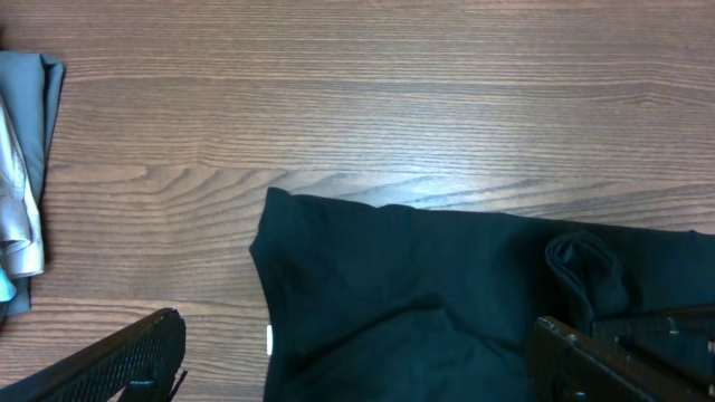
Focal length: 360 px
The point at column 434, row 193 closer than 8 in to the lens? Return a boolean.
False

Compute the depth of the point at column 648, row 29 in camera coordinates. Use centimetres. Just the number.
37.0

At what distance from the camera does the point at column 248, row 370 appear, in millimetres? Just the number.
318

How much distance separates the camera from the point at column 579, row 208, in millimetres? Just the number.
344

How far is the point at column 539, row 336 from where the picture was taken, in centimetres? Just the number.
9.1

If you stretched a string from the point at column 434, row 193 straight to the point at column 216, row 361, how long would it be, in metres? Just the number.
0.247

